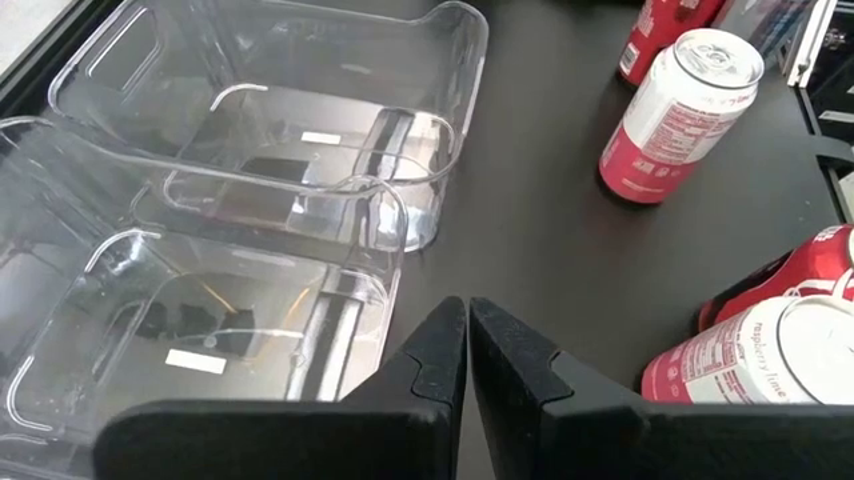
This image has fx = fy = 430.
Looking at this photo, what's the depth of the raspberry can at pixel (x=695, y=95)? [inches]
Roughly 10.4in
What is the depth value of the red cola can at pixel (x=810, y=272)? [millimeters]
Roughly 214mm
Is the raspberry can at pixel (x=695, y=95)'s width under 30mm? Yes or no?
No
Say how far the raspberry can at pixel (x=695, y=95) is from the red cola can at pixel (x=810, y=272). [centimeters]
Roughly 12.1cm
